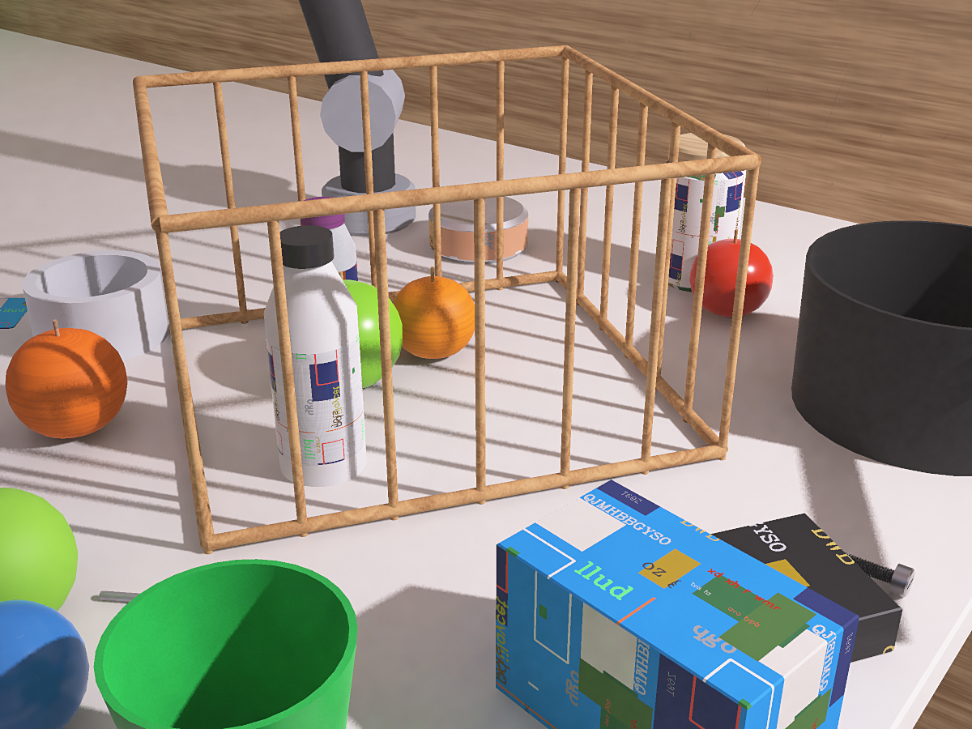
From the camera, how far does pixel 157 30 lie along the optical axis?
154.8 centimetres

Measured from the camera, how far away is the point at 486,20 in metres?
1.190

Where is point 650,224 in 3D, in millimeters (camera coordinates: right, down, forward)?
(149, -127, 1013)

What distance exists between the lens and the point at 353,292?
715mm

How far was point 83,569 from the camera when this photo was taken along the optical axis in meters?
0.576

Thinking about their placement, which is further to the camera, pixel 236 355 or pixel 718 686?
pixel 236 355

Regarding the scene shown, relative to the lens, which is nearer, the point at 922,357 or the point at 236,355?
the point at 922,357

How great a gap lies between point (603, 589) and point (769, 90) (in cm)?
70.7

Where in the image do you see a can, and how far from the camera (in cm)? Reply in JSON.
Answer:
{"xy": [462, 230], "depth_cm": 91.6}

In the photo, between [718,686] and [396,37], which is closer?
[718,686]

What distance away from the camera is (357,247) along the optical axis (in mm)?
967

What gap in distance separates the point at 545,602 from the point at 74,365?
350 mm

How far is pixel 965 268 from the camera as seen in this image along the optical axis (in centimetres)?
75.3

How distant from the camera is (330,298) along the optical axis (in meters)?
0.599

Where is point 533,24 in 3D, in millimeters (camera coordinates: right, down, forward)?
(49, -351, 1154)

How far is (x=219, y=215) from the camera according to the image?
1.664 ft

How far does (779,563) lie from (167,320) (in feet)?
1.587

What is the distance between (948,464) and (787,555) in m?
0.164
